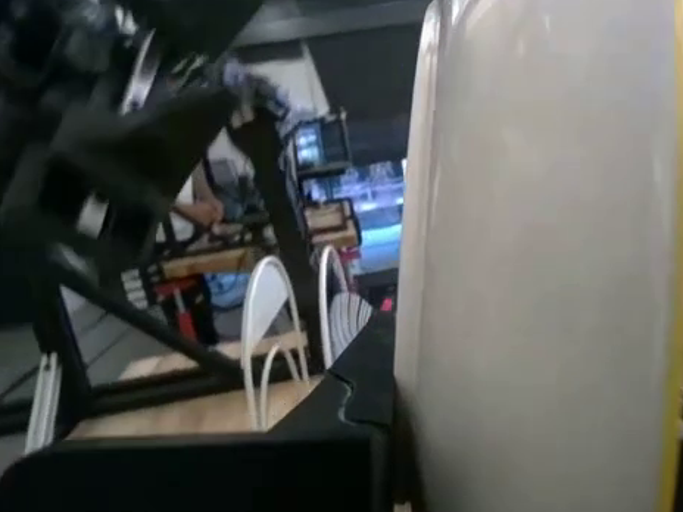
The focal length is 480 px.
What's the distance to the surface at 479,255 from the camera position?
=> 0.050 meters
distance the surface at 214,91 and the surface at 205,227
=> 2.033 meters
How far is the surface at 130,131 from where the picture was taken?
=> 0.227 meters
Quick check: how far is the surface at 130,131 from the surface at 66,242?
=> 0.057 meters
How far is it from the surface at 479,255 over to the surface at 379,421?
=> 0.025 meters
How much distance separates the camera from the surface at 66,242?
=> 0.222 meters
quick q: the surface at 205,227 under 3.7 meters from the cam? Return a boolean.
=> true
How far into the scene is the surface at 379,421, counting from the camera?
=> 0.060 meters
